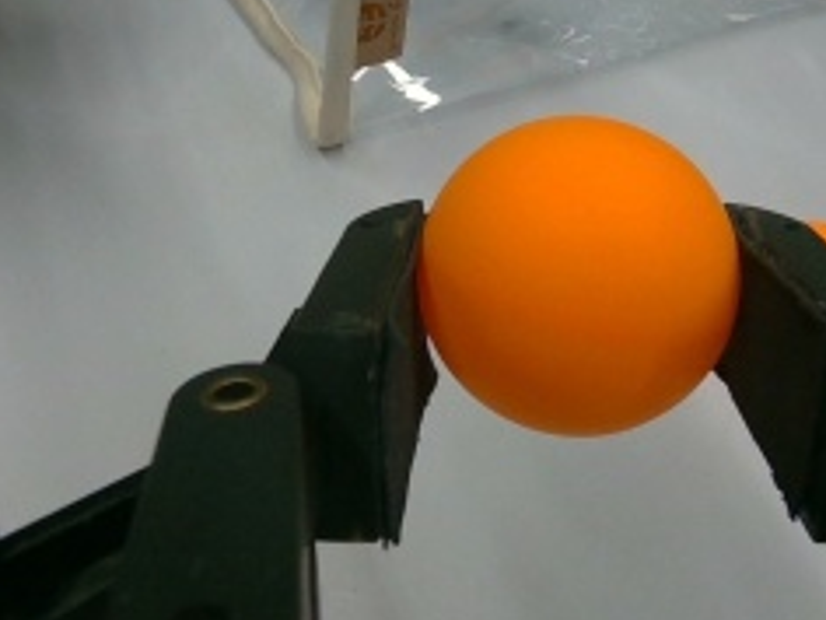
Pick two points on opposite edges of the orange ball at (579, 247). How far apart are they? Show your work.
Physical size: about 3.3 cm
Edge pixels: (579, 117), (579, 432)
Apparent size = 432 - 117 = 315 px
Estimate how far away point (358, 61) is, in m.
0.222
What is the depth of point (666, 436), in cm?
20.0
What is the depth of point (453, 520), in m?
0.180
